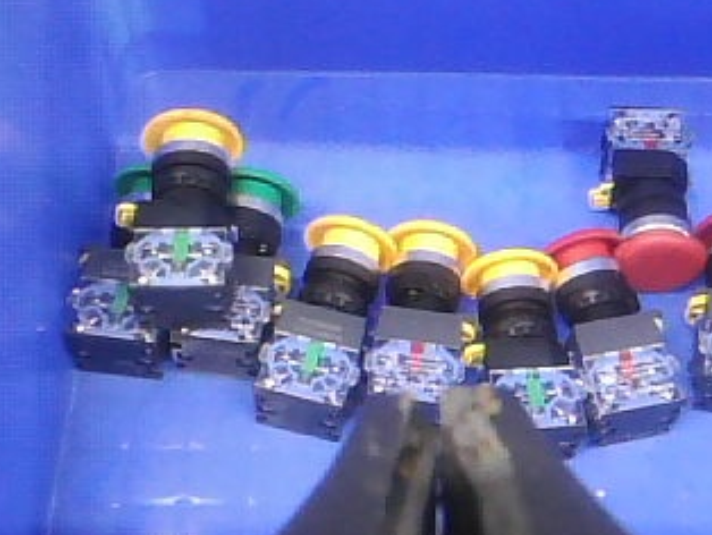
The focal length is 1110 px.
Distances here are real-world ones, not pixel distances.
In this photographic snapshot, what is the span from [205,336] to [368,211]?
0.100 metres

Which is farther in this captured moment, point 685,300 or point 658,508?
point 685,300

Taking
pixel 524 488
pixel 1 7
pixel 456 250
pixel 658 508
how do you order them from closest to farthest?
1. pixel 524 488
2. pixel 1 7
3. pixel 658 508
4. pixel 456 250

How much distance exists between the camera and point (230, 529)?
1.309 feet

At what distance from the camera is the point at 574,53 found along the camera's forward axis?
50.4 centimetres

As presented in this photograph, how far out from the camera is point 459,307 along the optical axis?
16.89 inches

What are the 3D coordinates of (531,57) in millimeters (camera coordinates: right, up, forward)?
(81, 97, 508)

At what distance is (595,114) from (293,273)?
0.535ft

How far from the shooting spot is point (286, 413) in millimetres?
410

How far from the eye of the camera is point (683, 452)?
41.2 centimetres

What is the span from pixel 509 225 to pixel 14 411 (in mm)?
212

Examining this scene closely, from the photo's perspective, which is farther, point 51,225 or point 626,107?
point 626,107

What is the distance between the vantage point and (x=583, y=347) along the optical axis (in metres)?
0.406

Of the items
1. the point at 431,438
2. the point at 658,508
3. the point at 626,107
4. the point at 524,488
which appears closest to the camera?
the point at 524,488

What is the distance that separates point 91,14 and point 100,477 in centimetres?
18.3

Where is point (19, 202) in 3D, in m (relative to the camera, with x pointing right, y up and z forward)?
(-0.109, 0.021, 0.371)

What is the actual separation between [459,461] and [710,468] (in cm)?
32.7

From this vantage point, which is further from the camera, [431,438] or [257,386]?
[257,386]

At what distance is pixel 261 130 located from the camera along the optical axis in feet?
1.647

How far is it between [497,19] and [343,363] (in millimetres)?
182

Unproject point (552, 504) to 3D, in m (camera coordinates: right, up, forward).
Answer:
(0.017, -0.020, 0.095)

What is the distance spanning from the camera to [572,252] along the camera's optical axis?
0.431 m

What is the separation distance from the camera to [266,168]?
0.489 meters
